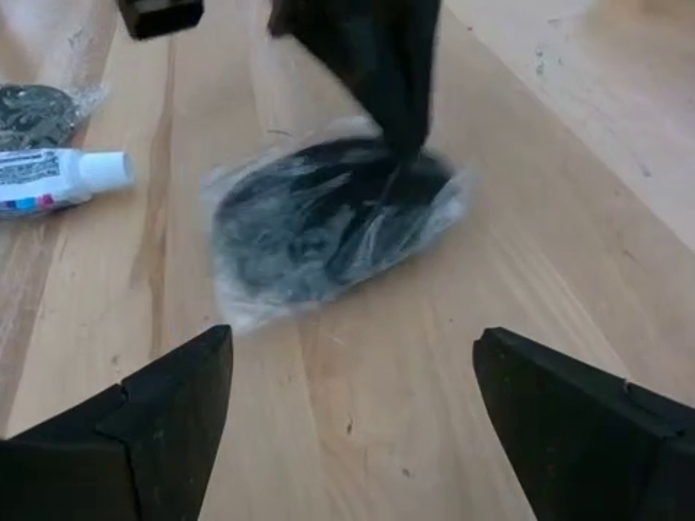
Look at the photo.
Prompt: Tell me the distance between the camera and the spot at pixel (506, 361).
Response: 0.095 metres.

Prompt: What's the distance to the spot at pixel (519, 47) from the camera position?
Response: 0.282 metres.

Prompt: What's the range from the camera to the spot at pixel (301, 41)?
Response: 0.194 metres.

